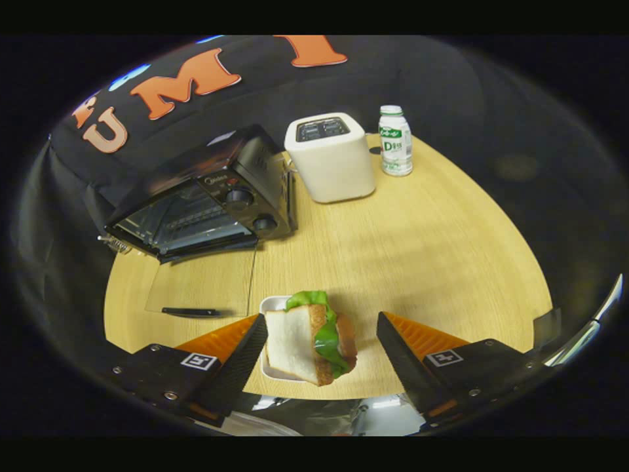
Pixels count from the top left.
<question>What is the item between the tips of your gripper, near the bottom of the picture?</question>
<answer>It is a sandwich with green lettuce on a white dish.</answer>
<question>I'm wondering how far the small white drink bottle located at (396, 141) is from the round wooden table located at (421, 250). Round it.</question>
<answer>22 centimetres</answer>
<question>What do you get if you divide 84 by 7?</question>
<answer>Dividing 84 by 7 gives 12.</answer>
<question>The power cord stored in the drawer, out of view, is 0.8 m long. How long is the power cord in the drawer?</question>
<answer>0.8 m</answer>
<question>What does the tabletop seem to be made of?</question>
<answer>Light-coloured wood</answer>
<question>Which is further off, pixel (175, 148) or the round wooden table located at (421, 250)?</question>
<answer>pixel (175, 148)</answer>
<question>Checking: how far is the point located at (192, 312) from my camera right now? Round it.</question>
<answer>30 centimetres</answer>
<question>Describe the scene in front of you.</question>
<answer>You are looking down at a light wooden table holding some kitchen items, including a black toaster oven, a white appliance and a white bottle. A sandwich sits between your gripper fingers. Dark fabric hangs behind the table, with orange letters on it.</answer>
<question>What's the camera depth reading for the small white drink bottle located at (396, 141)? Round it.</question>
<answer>33 centimetres</answer>
